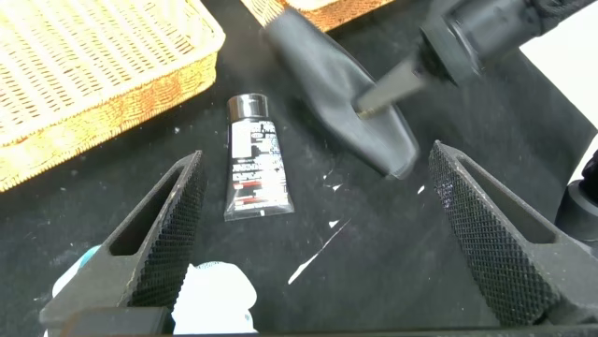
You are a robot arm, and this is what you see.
| camera range to the surface at <435, 312> (inches) | 13.5 |
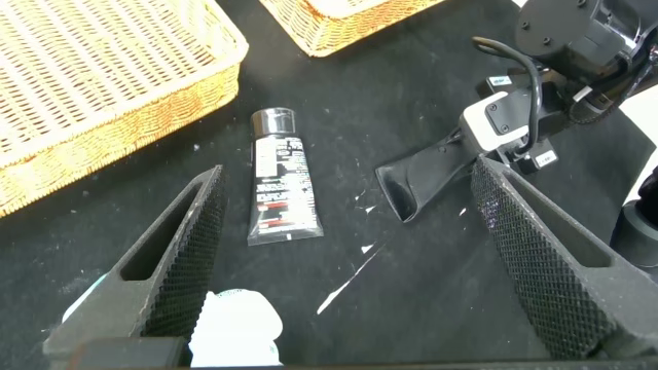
| camera range to the surface at <599, 32> (inches) | 9.4 |
